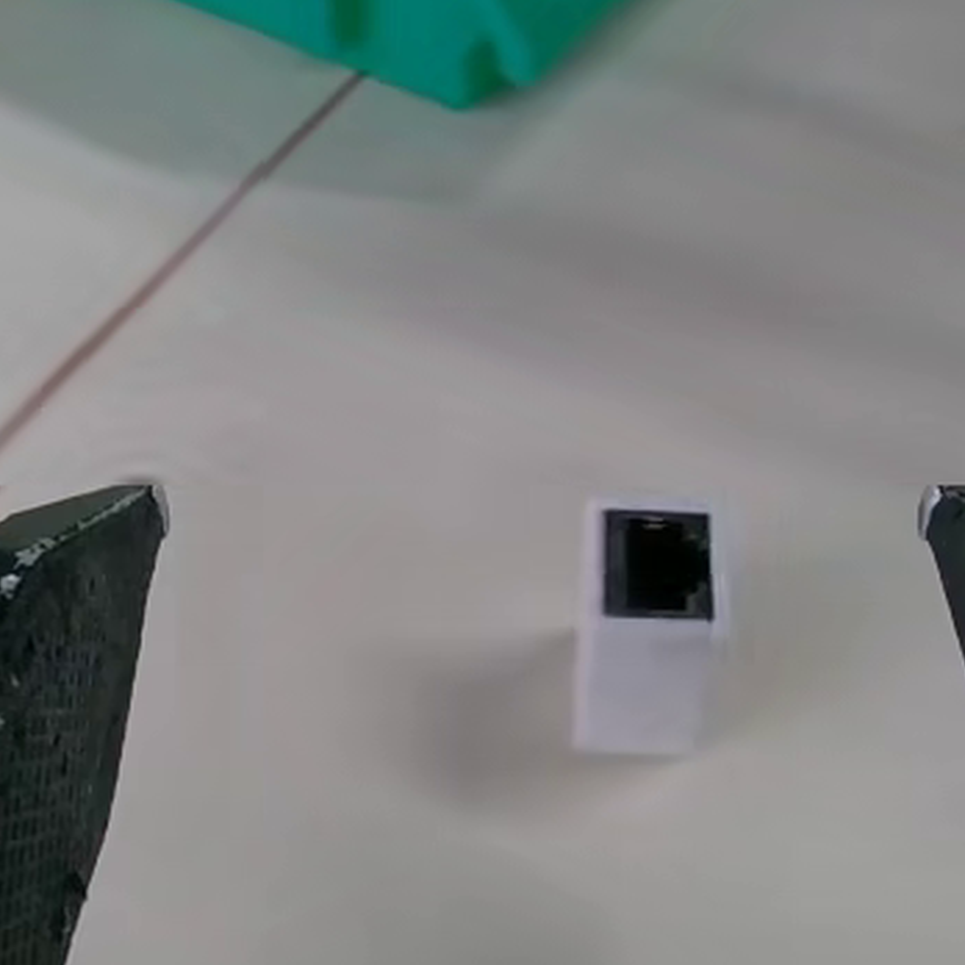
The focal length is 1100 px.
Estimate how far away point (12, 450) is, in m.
0.196
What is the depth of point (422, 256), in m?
0.221
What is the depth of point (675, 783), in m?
0.148
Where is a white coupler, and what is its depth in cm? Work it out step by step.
Position in the image: (653, 619)
Edges: (581, 625), (730, 632)
Size in the image = √((730 − 581)² + (632 − 625)²) = 149 px
Actual size ≈ 1.7 cm
Distance = focal length × actual size / size in the image = 1100 × 1.7 / 149 = 12.6 cm
